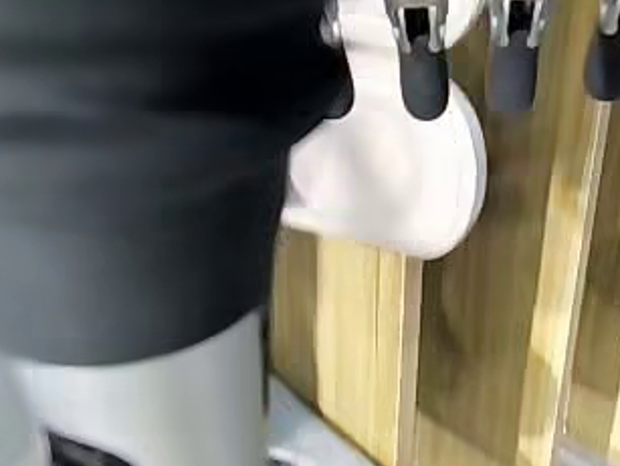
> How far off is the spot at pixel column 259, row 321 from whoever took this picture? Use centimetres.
10.0
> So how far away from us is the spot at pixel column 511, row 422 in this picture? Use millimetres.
532
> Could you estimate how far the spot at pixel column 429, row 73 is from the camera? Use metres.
0.157
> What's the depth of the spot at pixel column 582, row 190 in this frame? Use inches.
17.3
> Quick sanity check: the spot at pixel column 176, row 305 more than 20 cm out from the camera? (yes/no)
No
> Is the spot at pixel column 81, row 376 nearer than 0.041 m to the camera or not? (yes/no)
No
